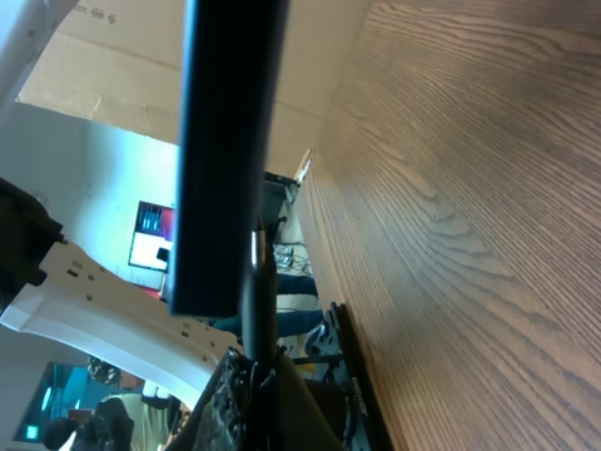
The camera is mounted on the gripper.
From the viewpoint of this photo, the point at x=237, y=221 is 43 millimeters away.
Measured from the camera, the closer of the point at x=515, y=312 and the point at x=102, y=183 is the point at x=515, y=312.
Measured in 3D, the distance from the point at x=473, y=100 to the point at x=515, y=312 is 206 millimeters.
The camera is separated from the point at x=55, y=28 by 229 millimeters.
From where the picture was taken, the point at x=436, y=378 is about 354 millimeters away.
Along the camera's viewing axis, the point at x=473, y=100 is 398 millimeters out.
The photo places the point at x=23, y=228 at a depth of 286 millimeters.
